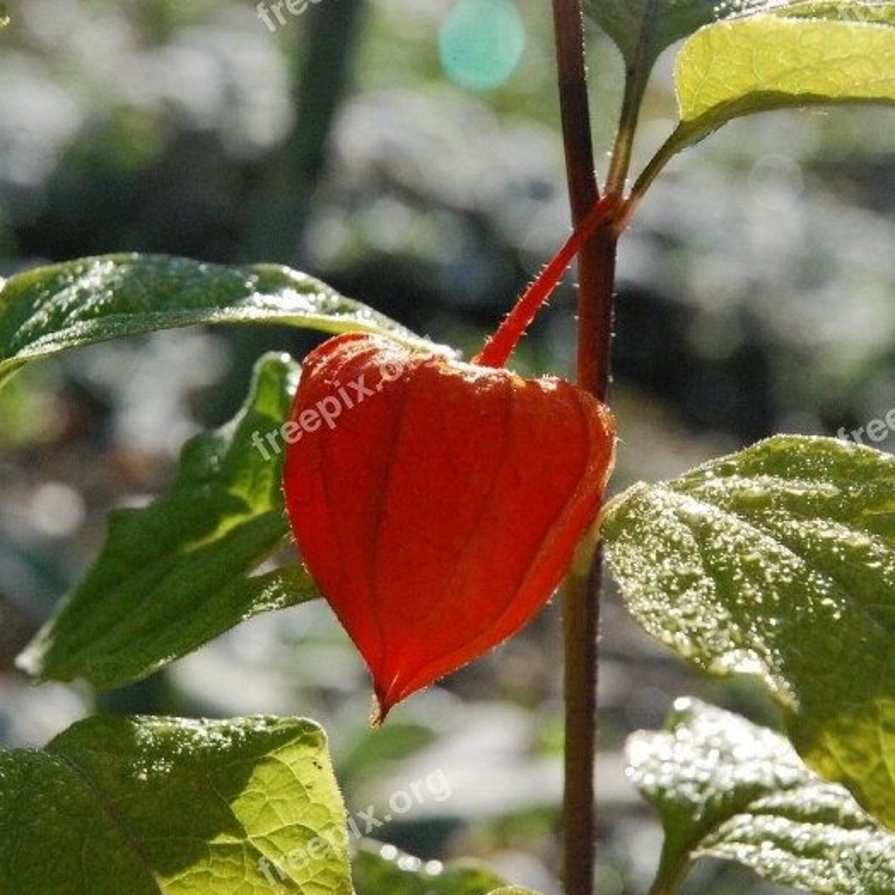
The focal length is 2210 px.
Distance (the green leaf located at (156, 306), the red physalis husk located at (443, 491))	6.7 centimetres.
length of the red physalis husk located at (443, 491)	7.1 centimetres.
the red physalis husk located at (443, 491) real width	3.8 centimetres.
real length of the stem holding red husk located at (544, 287)	2.9 centimetres.
distance from camera to the red physalis husk located at (443, 491)	27.2 centimetres.
